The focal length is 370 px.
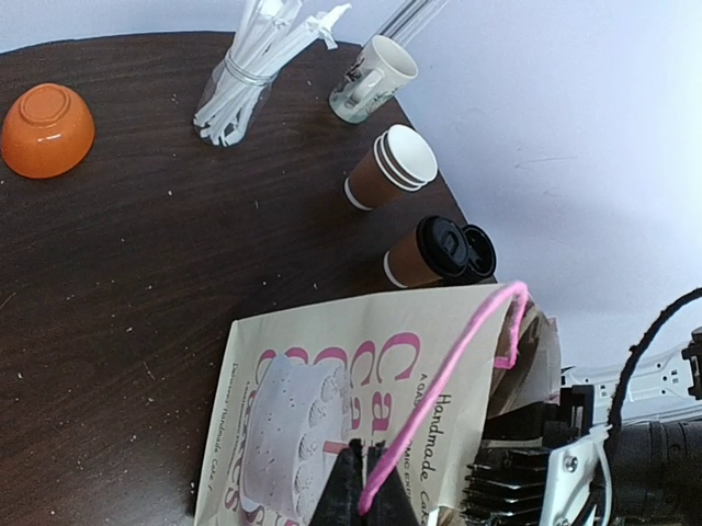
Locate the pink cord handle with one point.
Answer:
(448,367)

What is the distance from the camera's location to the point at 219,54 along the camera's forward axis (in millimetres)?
479

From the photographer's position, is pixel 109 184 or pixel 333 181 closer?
pixel 109 184

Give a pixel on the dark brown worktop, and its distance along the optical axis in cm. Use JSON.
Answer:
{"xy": [132, 285], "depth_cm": 31.8}

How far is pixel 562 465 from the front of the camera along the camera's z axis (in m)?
0.11

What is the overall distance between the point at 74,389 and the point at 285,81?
0.53 meters

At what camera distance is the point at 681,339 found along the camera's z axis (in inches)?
19.19

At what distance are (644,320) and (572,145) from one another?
35.4 cm

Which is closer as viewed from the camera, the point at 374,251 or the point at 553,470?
the point at 553,470

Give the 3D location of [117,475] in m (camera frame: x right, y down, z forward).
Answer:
(-0.221, 0.183, 0.250)

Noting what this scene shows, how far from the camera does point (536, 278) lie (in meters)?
0.69

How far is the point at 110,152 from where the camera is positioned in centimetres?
33.8

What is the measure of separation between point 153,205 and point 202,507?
0.31 meters

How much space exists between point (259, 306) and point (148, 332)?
0.416 ft

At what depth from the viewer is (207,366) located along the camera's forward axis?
0.34 m

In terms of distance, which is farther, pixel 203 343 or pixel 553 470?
pixel 203 343

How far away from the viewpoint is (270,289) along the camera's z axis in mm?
412

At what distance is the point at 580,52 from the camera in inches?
19.24

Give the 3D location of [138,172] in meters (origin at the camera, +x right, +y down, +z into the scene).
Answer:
(-0.252, -0.114, 0.355)
